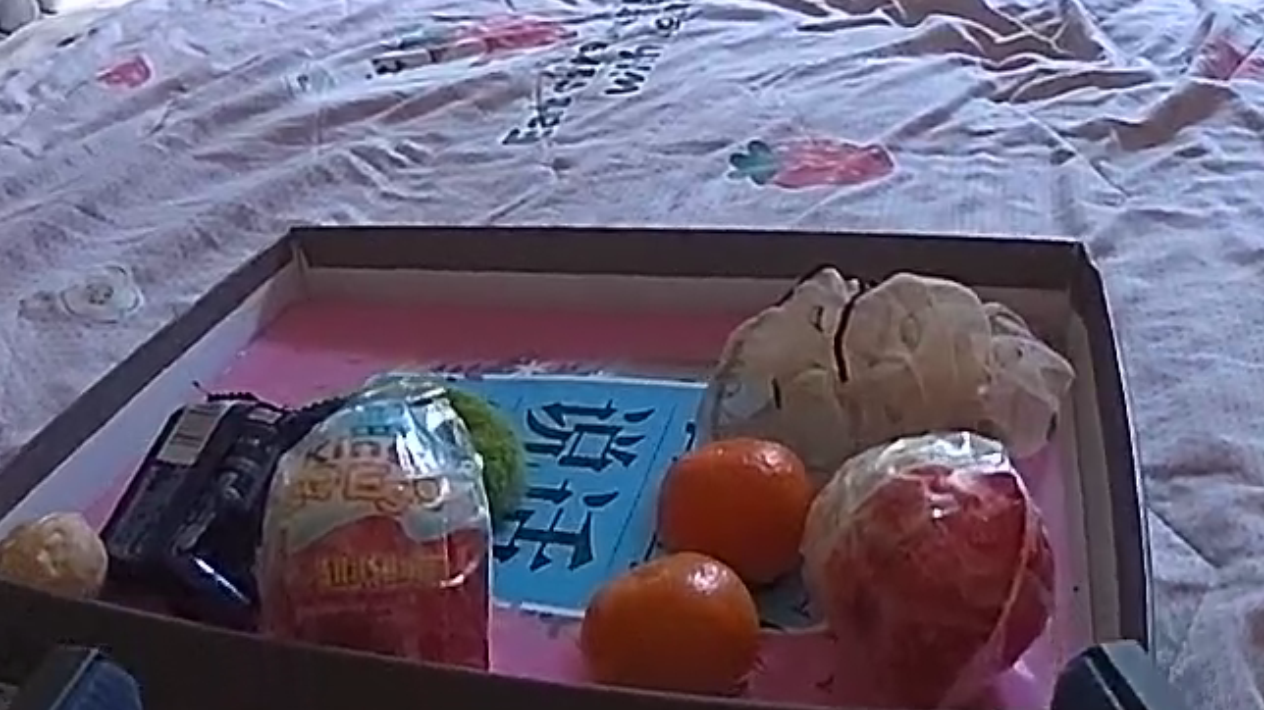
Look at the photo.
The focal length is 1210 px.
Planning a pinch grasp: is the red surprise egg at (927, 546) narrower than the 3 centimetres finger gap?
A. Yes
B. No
B.
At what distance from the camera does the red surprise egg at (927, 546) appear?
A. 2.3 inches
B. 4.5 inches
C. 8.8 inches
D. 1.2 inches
C.
